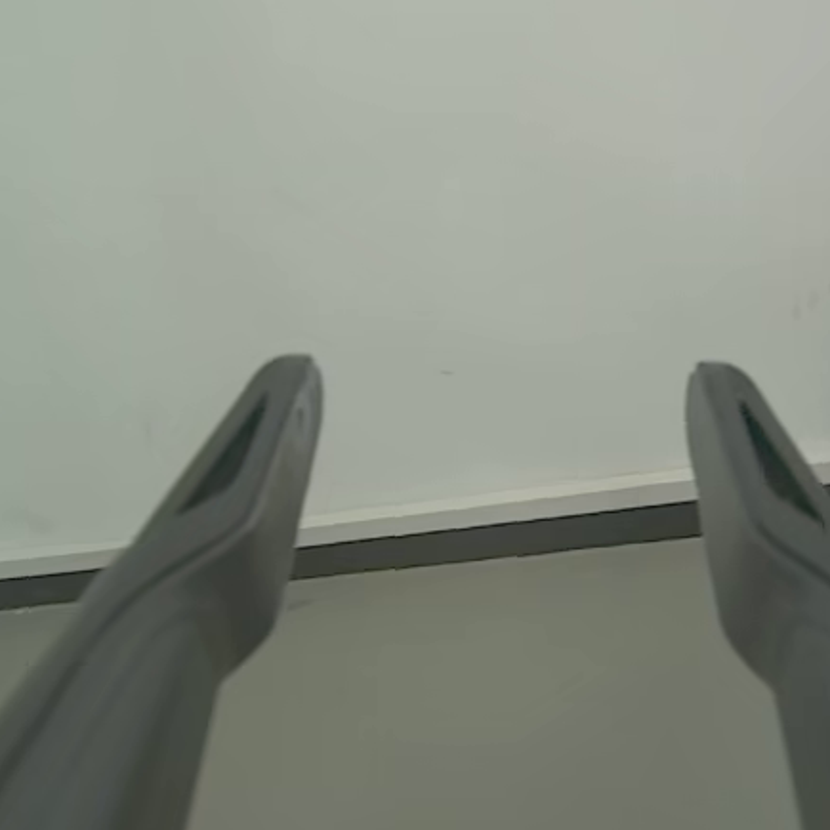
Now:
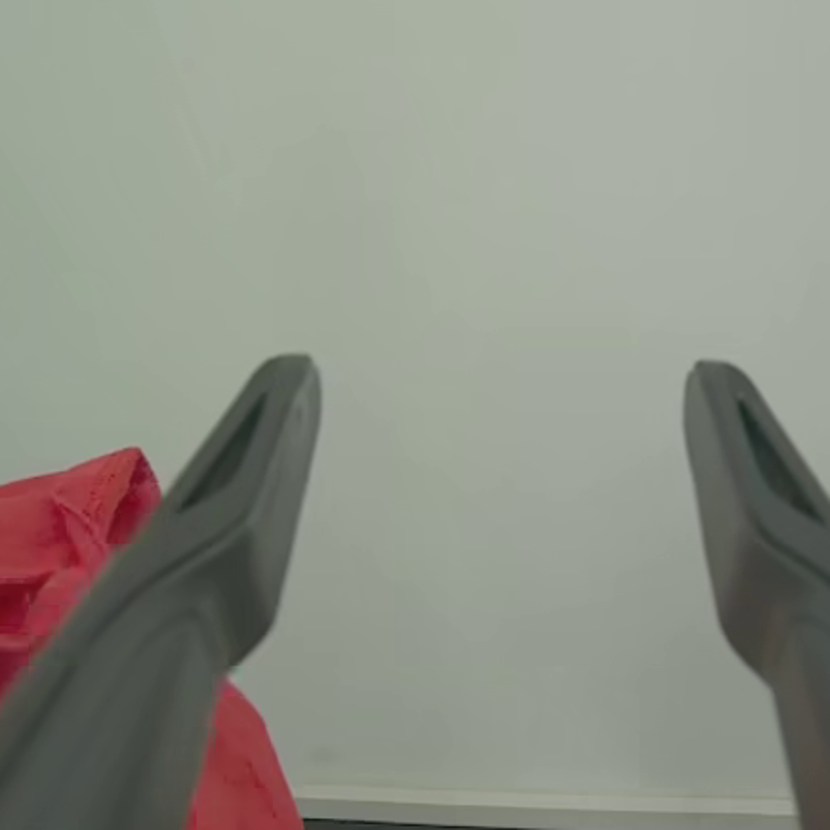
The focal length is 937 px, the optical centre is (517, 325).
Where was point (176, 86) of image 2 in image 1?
out of view
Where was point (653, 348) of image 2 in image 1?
[525, 36]
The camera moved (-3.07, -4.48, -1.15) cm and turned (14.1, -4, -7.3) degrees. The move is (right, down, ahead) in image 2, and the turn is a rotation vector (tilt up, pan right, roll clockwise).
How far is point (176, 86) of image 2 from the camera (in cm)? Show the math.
Match in image 1: out of view, so can't triangulate
Depth by eye ≈ 67.5 cm
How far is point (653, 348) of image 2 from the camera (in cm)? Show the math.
Match in image 1: (525, 36)
Lens distortion: small
Without the rotation = (525, 36) rotated by (-14.1, 4, 7.3) degrees = (610, 281)
Parallax in y = 281 - 348 = -67 px
Pixels from centre = 281 - 325 = -44 px
Depth = (focal length * move down - pixels from centre * move ahead) / parallax = (937 * (-4.48) - (-44) * (-1.15)) / (-67) = (-4197.76 - 50.6) / (-67) = -4248.36 / (-67) = 63.4 cm
